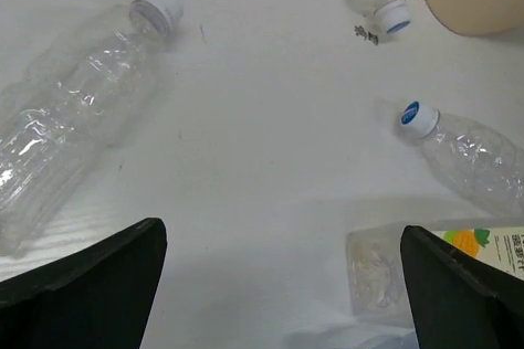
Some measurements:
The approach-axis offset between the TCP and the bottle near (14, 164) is 0.105 metres.
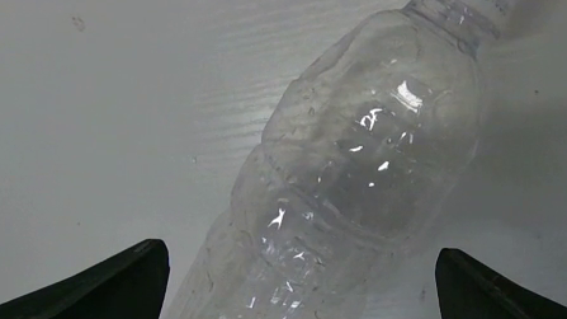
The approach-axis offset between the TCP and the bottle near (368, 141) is 0.026 metres.
